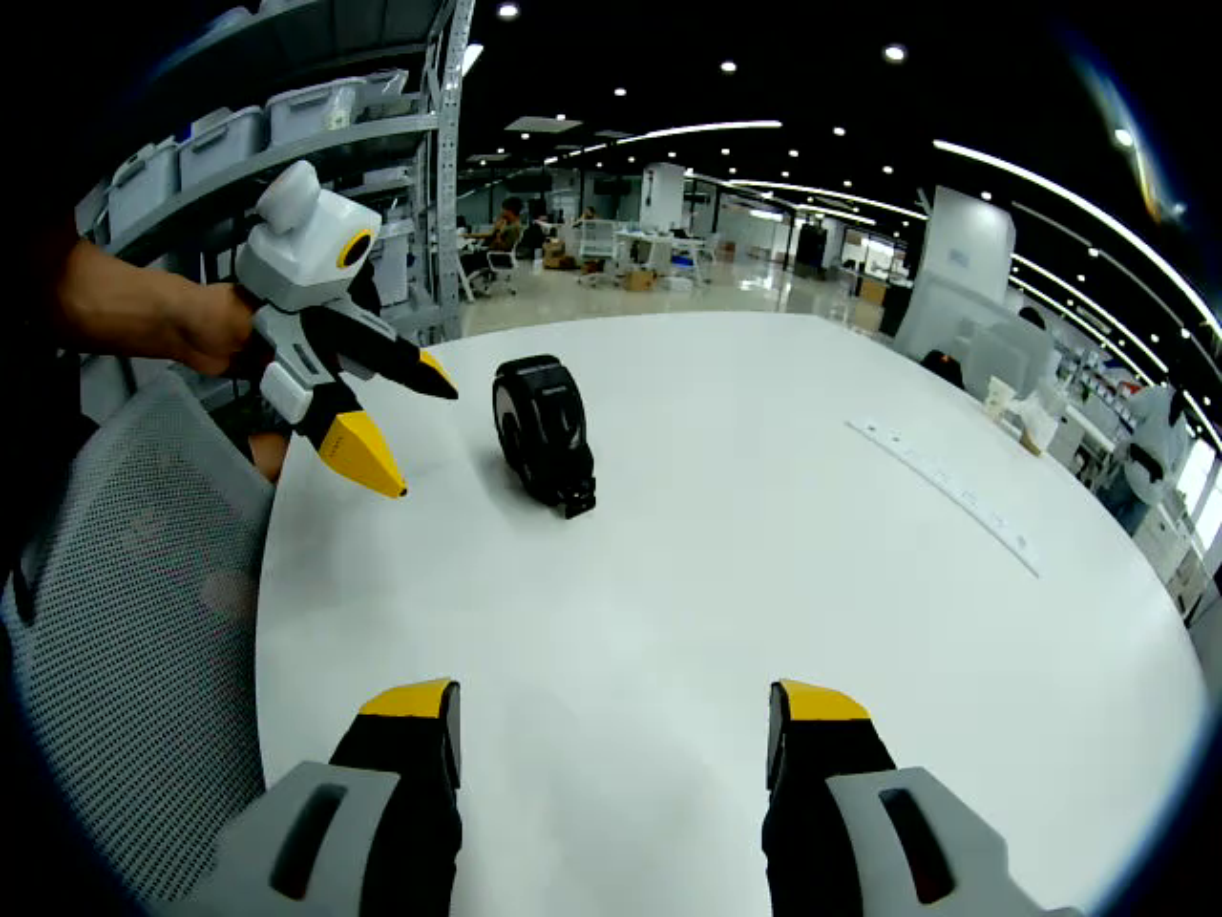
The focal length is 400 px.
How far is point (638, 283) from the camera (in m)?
4.07
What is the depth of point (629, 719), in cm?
16.2
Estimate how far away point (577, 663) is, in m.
0.18
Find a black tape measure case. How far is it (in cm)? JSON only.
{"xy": [537, 400], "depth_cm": 24.3}
